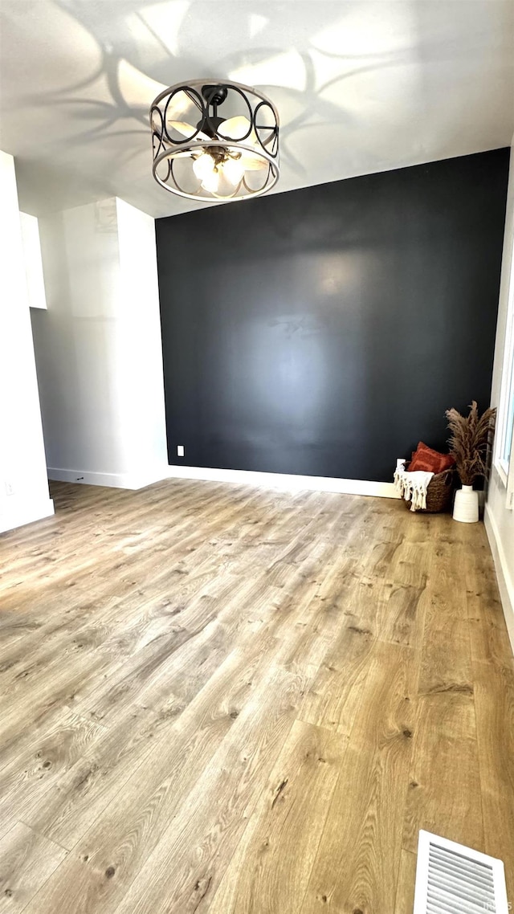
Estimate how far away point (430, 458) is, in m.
3.324
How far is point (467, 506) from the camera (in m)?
3.135
